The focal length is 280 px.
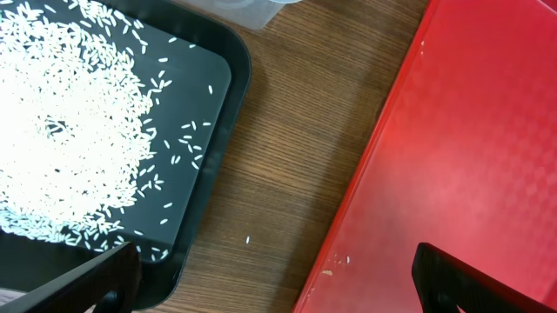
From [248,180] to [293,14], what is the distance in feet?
0.417

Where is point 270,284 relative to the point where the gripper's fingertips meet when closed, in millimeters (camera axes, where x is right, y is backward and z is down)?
(-7, -145, 75)

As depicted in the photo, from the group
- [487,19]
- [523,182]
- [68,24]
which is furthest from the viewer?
[523,182]

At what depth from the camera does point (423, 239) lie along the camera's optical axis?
26.1 cm

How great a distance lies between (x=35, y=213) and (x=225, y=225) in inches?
5.07

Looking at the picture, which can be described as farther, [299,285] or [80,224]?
[299,285]

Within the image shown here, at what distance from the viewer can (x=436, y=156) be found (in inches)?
9.71

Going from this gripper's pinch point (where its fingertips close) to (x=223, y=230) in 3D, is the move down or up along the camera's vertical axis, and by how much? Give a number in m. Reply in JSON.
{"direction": "down", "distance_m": 0.024}

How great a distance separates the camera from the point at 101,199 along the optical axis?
19.7cm

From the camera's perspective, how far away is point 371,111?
229 mm

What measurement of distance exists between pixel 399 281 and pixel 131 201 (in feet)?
0.800

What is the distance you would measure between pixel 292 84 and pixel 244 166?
7.2cm

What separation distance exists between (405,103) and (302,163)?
99mm

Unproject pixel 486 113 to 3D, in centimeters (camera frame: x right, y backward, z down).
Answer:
(18.3, -24.8, -3.9)

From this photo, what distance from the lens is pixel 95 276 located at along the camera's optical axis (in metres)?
0.073

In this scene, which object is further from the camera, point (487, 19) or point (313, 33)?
point (487, 19)

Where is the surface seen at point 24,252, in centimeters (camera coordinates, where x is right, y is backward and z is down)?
(-17.1, -18.8, 6.4)

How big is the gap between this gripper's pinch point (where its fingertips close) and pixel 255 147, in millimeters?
129

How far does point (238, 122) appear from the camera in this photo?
0.689 feet

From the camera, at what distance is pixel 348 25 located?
0.697ft

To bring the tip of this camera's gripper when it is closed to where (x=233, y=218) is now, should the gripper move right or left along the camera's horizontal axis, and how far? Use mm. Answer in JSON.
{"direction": "left", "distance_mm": 35}

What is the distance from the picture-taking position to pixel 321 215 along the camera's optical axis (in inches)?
9.35

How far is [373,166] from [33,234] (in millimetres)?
256

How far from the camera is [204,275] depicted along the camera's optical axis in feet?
0.746

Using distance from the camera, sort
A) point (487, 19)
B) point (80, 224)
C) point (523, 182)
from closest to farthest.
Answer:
point (80, 224) → point (487, 19) → point (523, 182)

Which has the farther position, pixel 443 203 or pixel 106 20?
pixel 443 203

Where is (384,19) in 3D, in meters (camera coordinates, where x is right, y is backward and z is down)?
(0.081, -0.217, -0.107)
